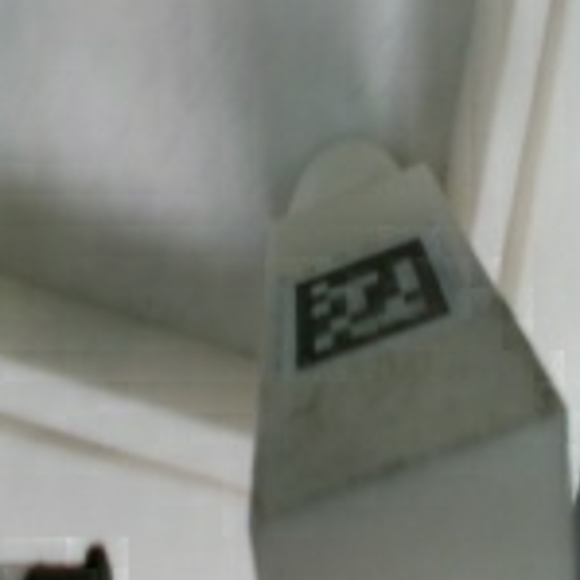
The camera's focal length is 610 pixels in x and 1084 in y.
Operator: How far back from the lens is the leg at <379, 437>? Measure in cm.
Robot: Approx. 6.1 cm
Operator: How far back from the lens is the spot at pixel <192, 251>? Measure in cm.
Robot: Approx. 14.4 cm
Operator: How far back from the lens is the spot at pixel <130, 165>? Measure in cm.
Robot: Approx. 14.0 cm
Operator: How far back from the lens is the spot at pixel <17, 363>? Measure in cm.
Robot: Approx. 12.1 cm
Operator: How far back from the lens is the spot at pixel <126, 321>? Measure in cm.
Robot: Approx. 14.4 cm
